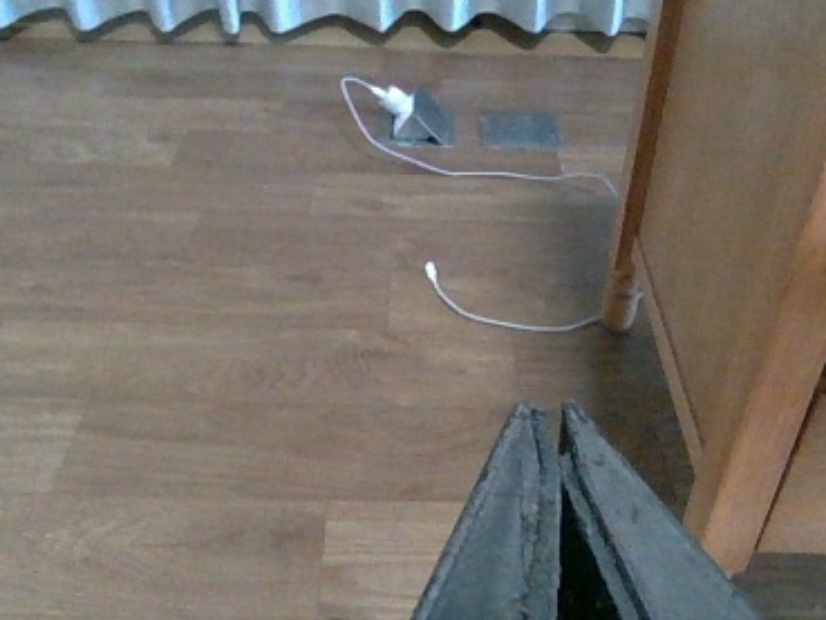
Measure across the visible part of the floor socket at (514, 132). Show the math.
Physical size ≈ 12.7 cm
Edges: (482, 132), (560, 132)
Size in pixels = 560 - 482 = 78 px
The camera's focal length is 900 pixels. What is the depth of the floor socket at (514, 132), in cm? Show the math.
Distance = focal length × physical size / size in pixels = 900 × 12.7 / 78 = 146.5 cm
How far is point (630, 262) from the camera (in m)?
0.95
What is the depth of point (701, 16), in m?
0.67
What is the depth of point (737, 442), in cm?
54.4
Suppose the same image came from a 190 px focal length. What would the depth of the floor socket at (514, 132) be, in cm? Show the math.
Distance = focal length × physical size / size in pixels = 190 × 12.7 / 78 = 30.9 cm
